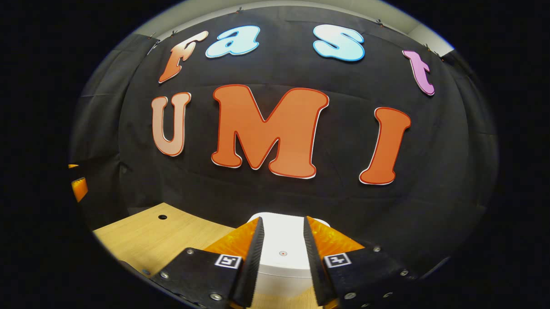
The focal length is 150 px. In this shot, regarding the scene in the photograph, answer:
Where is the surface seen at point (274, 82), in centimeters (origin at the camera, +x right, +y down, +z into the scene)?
(-0.4, -25.0, 39.1)

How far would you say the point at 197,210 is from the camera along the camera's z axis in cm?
59.4

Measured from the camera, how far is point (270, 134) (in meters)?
0.424

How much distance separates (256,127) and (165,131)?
0.429m

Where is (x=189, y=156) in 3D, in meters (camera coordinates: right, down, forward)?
(-0.339, 0.006, 0.502)

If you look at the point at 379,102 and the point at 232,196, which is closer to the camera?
the point at 379,102

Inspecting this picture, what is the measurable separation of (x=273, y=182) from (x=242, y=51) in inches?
21.51

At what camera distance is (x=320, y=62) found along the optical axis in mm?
354

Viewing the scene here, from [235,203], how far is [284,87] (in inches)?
19.65

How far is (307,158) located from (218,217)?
493mm

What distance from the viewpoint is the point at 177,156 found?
0.516 m

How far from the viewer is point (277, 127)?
415 mm

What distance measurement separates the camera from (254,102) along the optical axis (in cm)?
40.9

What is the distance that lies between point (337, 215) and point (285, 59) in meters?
0.645

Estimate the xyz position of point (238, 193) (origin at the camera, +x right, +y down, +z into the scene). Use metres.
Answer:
(-0.135, 0.165, 0.510)

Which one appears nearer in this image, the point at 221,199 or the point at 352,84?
the point at 352,84

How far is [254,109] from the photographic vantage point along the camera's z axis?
0.415 m

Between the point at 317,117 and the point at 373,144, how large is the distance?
201 millimetres

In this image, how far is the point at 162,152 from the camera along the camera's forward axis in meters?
0.530

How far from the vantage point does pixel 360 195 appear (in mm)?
422

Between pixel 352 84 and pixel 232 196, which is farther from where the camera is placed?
pixel 232 196
